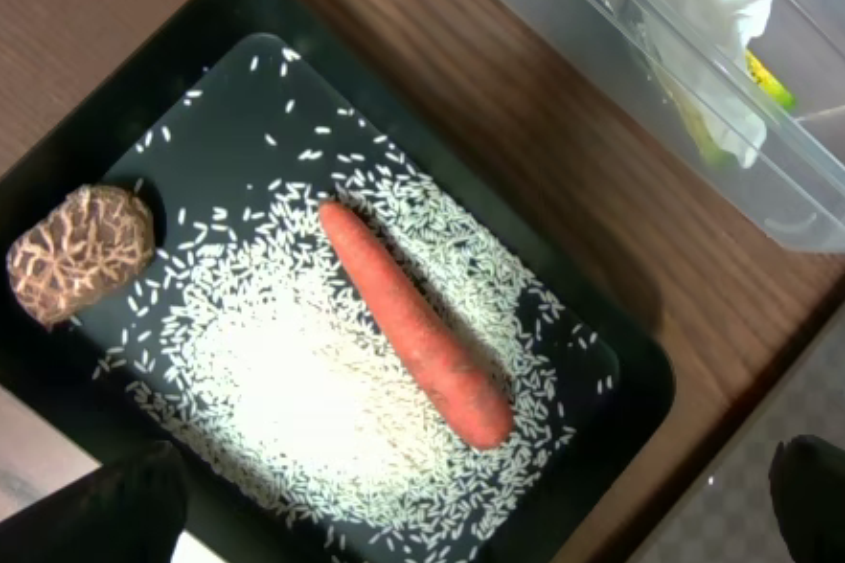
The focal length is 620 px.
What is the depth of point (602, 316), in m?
0.31
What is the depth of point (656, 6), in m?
0.23
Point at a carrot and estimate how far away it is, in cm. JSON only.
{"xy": [453, 378], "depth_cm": 27.7}
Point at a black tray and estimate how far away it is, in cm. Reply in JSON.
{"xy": [37, 362], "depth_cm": 26.5}
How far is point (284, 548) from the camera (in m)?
0.28
